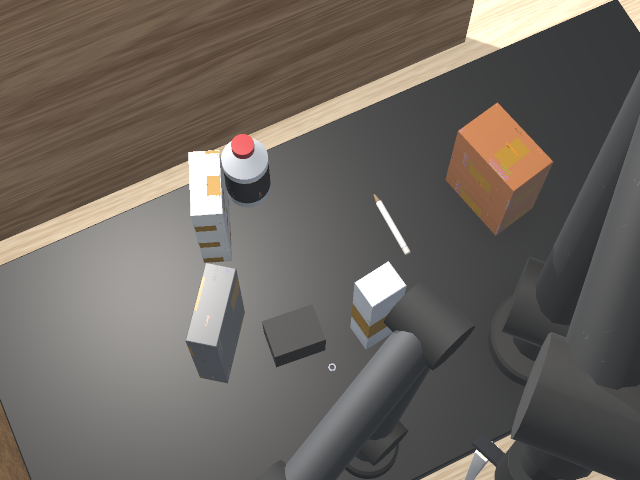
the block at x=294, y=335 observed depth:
1.44 m
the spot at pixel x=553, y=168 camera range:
1.59 m
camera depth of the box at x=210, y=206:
1.38 m
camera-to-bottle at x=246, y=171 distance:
1.47 m
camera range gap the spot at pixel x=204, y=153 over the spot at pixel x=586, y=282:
0.47 m
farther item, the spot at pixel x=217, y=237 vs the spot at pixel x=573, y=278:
the spot at pixel x=217, y=237
